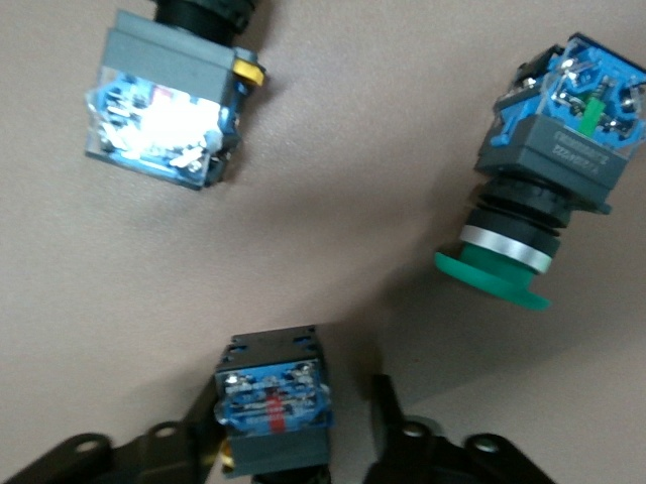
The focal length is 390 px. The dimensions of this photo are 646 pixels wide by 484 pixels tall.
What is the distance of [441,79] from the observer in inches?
5.33

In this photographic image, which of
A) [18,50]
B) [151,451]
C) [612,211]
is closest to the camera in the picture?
[151,451]

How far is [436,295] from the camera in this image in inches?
5.89

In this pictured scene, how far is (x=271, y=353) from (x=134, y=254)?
60 millimetres

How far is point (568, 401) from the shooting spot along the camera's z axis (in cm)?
16.1

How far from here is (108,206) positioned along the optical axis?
0.443 ft

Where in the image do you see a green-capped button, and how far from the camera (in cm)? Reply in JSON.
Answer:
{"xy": [535, 193], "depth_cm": 11.9}

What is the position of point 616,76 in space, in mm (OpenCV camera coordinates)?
(85, -50, 113)

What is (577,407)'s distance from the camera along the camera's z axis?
0.162m

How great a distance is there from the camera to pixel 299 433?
0.417ft

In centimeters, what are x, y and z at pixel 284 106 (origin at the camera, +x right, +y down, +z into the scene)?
(-1.4, -4.8, 13.3)

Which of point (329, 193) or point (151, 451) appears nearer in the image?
point (151, 451)

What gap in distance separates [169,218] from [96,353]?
2.31 inches

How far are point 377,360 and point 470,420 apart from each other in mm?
49

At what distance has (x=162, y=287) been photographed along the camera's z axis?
0.464 feet

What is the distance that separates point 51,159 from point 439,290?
0.145 metres

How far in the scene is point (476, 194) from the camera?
0.144 meters
